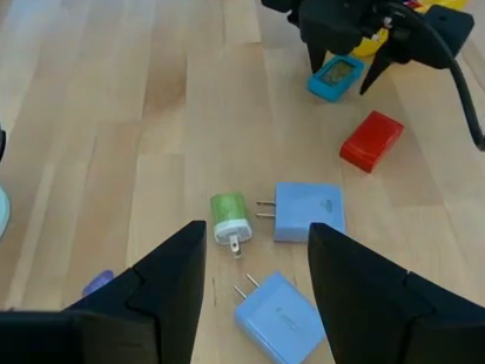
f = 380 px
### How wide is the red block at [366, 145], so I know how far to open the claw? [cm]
3.4 cm

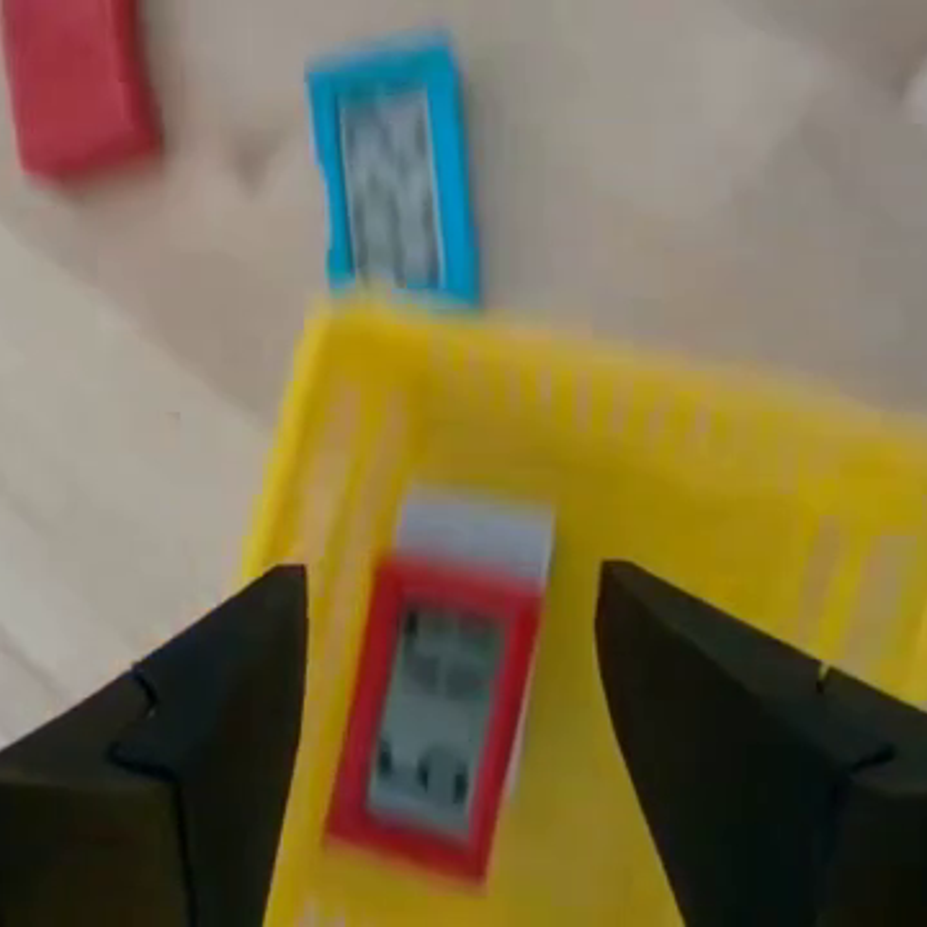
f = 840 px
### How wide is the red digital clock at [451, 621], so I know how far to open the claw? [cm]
3.4 cm

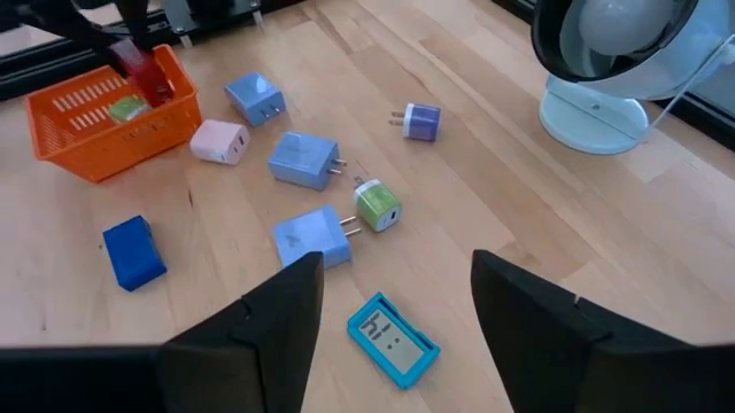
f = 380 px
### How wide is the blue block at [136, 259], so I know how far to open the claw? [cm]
3.6 cm

